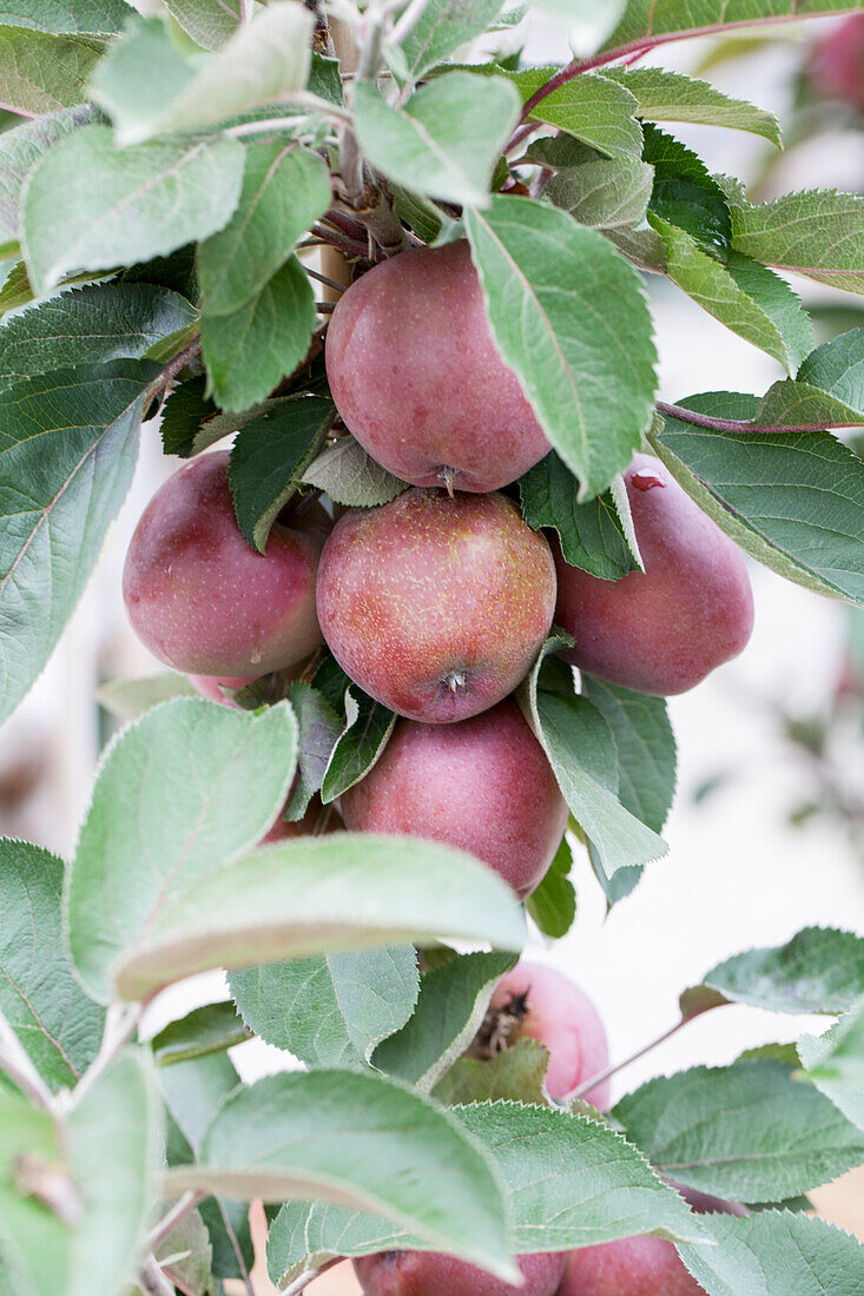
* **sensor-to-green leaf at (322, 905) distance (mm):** 390
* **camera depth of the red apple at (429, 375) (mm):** 502
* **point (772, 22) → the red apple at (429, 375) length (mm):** 145
